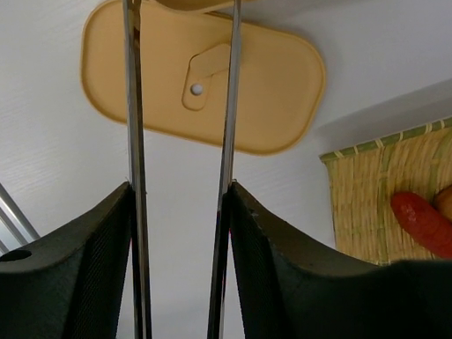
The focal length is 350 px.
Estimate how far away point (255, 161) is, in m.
0.302
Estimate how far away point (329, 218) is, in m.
0.321
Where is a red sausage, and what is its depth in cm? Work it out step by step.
Location: (430, 229)
Opposite edges: (418, 242), (440, 215)
Apparent size = sqrt((440 - 418)^2 + (242 - 215)^2) = 35 px
True size ≈ 2.8 cm
Depth = focal length * true size / apparent size = 350 * 2.8 / 35 = 28.0 cm
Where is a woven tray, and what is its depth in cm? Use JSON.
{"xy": [422, 158], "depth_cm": 27.0}
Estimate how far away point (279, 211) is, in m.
0.324
